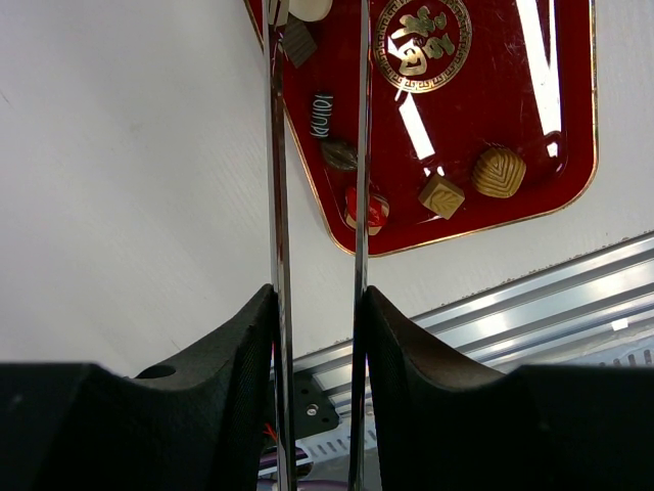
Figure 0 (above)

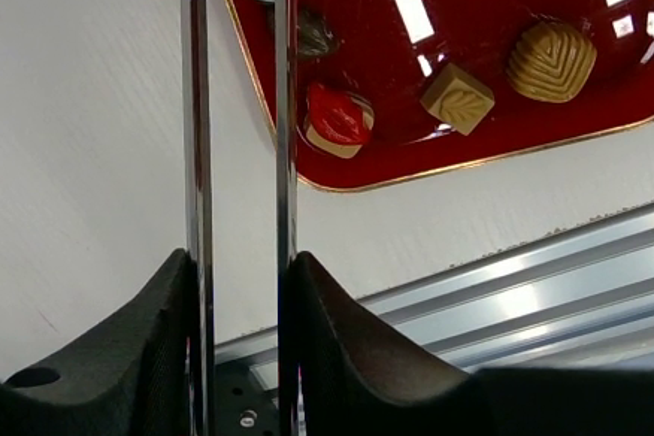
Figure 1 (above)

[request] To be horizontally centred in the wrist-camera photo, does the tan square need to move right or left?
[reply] Left
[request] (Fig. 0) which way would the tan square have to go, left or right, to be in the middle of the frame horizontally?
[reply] Left
